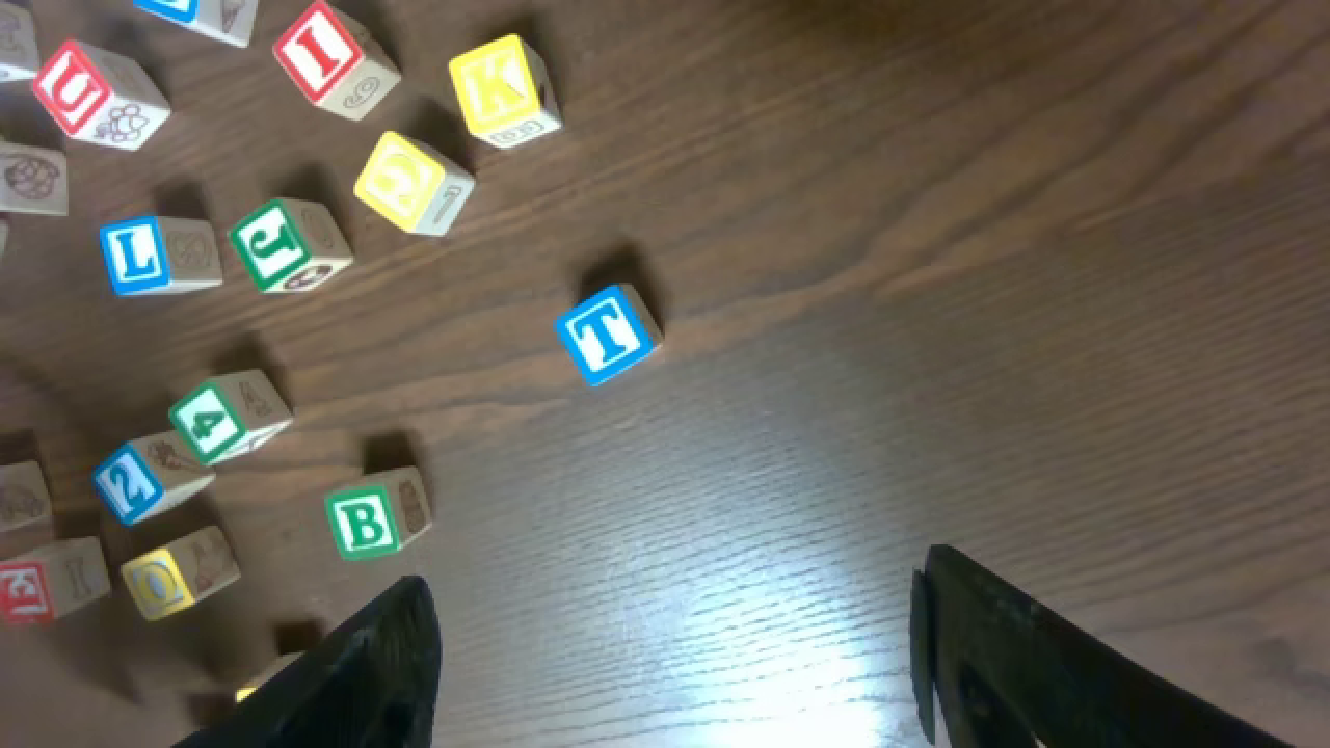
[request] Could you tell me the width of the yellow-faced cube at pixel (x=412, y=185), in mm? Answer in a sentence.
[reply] To fit around the yellow-faced cube at pixel (x=412, y=185), the fingers should spread 39 millimetres.
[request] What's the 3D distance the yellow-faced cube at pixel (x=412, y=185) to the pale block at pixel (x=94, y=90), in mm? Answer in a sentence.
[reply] The estimated distance from the pale block at pixel (x=94, y=90) to the yellow-faced cube at pixel (x=412, y=185) is 149 millimetres.
